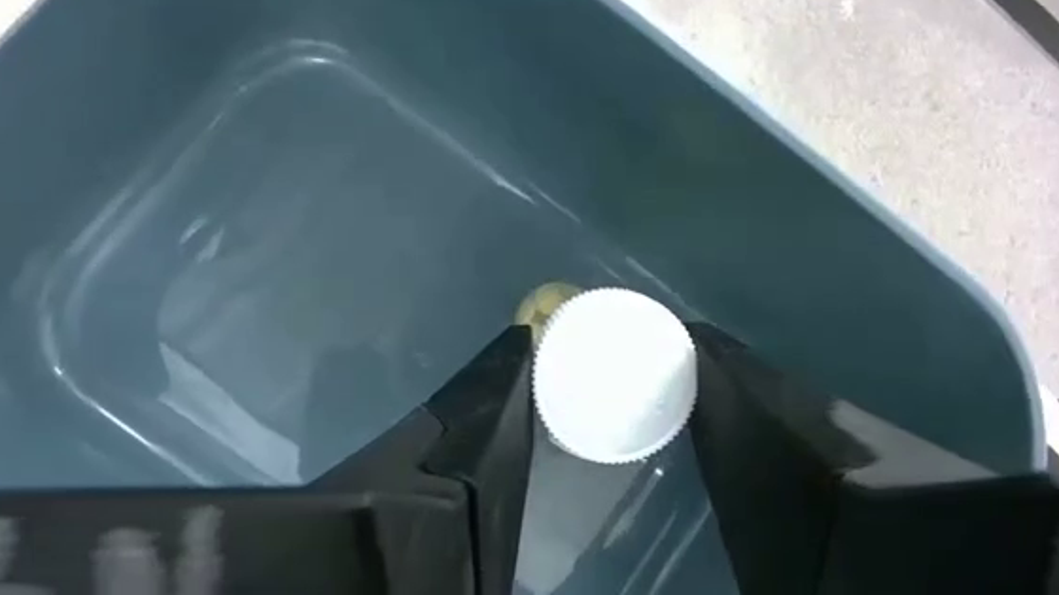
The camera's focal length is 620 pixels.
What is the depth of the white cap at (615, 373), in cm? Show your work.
Physical span ~ 2.7 cm
Opposite edges: (615, 289), (615, 463)
Apparent span = 463 - 289 = 174 px
Depth = focal length * physical span / apparent span = 620 * 2.7 / 174 = 9.6 cm
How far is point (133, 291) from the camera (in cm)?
15.6
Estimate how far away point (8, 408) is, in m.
0.14
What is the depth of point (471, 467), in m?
0.06
